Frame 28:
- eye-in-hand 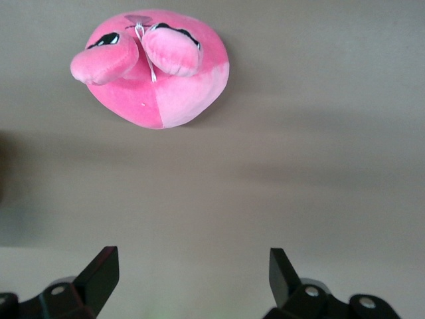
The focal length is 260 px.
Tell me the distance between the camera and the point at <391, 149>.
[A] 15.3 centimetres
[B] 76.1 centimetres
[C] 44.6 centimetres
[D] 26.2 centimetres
[C] 44.6 centimetres
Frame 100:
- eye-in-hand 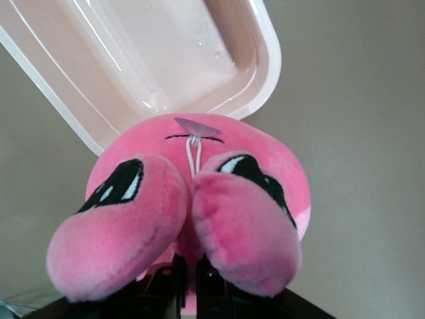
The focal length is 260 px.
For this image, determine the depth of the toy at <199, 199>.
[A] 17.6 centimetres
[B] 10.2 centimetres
[B] 10.2 centimetres
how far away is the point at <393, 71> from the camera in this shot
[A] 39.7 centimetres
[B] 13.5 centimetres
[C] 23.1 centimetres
[A] 39.7 centimetres
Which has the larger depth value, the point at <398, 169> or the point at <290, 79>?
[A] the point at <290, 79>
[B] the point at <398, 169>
[B] the point at <398, 169>
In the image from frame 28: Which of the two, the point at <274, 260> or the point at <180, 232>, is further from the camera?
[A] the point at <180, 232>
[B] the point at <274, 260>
[A] the point at <180, 232>
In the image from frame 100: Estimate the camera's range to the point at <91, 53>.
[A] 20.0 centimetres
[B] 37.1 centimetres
[B] 37.1 centimetres
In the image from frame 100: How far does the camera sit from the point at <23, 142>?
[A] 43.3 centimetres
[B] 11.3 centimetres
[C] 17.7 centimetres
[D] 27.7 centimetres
[A] 43.3 centimetres
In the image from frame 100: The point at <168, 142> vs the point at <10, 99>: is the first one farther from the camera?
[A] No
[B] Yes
[A] No
